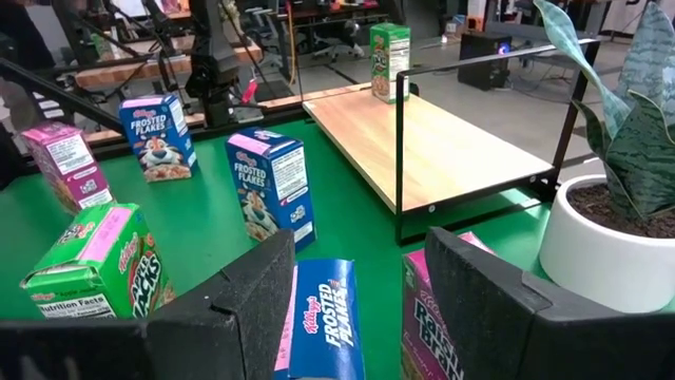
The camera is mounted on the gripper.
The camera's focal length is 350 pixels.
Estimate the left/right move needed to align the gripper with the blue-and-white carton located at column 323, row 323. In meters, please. Left 0.016m
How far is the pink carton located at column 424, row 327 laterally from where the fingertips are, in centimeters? Right 3.6cm
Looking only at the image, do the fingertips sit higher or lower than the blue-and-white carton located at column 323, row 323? Higher
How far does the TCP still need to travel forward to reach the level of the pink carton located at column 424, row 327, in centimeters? 4.7cm
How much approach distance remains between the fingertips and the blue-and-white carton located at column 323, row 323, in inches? 0.7in
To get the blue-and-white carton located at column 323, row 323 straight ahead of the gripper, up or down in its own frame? Down
